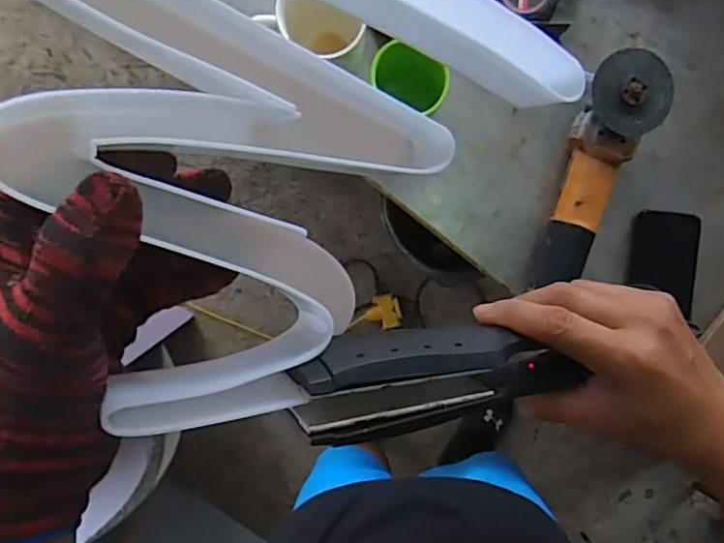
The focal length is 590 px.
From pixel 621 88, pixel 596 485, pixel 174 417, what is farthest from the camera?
pixel 596 485

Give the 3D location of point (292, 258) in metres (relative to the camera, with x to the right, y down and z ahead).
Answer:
(-0.032, -0.005, 0.302)

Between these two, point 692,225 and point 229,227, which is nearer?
point 229,227

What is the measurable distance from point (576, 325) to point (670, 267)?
0.456 m

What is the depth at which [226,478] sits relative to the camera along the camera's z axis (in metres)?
1.457

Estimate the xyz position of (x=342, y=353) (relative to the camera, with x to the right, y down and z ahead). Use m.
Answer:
(-0.008, 0.039, 0.279)

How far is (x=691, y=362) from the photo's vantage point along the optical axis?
1.018 ft

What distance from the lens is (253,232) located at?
0.967 ft

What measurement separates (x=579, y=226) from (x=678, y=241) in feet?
0.512

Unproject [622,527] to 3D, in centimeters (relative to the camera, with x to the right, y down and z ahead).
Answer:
(67.1, 65.9, 140.1)

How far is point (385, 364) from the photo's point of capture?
0.902 feet

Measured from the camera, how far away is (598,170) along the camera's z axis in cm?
63.8

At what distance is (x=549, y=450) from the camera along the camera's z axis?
4.683 ft

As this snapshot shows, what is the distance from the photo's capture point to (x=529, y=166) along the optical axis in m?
0.693

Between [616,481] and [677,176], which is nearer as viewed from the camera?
[677,176]

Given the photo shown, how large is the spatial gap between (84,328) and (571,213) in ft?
1.739

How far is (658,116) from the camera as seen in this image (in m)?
0.599

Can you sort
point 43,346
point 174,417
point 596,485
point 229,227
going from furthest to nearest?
point 596,485, point 229,227, point 174,417, point 43,346

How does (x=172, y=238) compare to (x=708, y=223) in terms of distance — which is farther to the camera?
(x=708, y=223)

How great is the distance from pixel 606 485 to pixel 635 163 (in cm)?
104.0

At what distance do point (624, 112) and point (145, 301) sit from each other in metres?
0.509

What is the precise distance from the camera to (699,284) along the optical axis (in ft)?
2.215

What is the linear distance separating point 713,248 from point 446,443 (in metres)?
0.896
